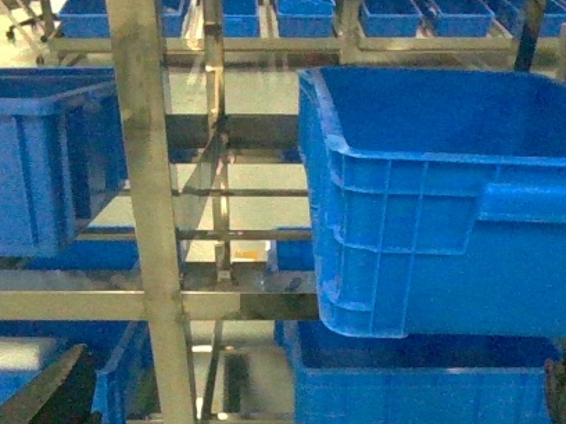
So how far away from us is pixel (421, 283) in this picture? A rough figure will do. 17 inches
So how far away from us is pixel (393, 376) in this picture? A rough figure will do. 32 inches
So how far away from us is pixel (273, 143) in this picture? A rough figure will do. 48 inches
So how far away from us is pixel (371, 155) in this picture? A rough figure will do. 16 inches
